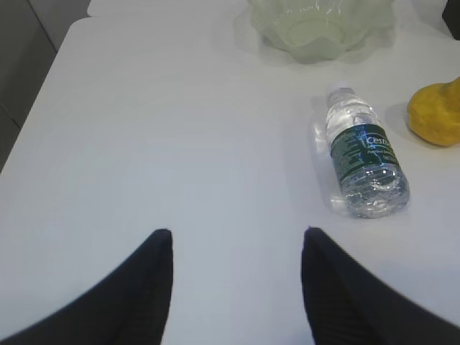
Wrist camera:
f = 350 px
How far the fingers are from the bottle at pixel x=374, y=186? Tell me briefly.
I estimate 25.5cm.
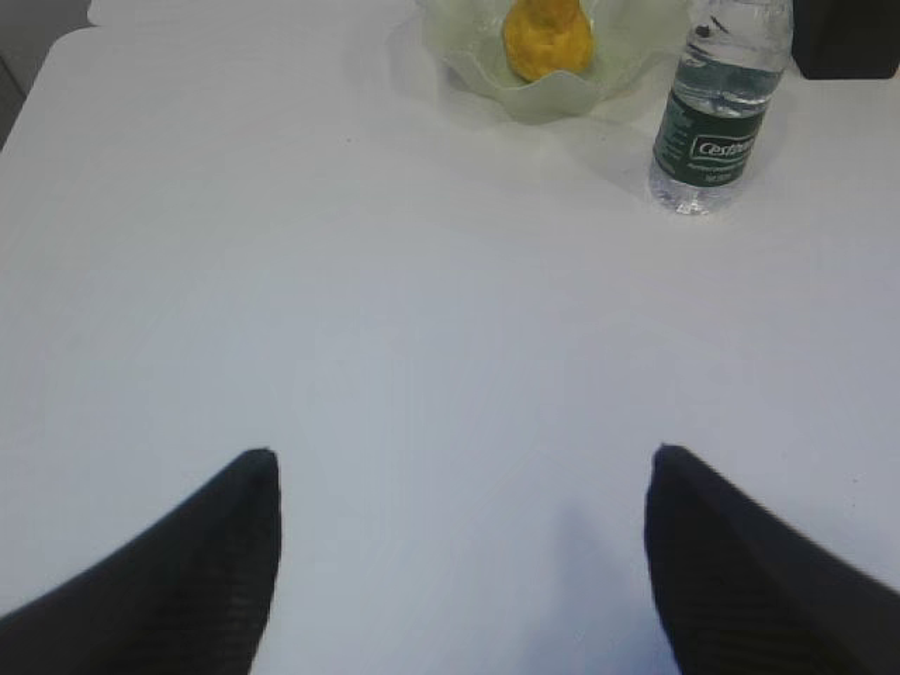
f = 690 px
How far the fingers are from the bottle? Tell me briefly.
I estimate 35.0cm.
